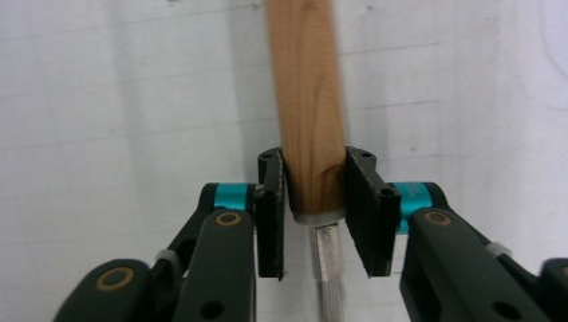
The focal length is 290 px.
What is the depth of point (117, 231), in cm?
11.2
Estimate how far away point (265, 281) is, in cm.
11.6
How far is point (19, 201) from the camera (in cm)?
11.2
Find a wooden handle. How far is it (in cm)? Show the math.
Position in the image: (300, 22)
Endpoints: (279, 111), (340, 105)
Apparent size = √((340 - 279)² + (111 - 105)²) = 61 px
True size ≈ 1.8 cm
Distance = focal length · true size / apparent size = 290 · 1.8 / 61 = 8.6 cm
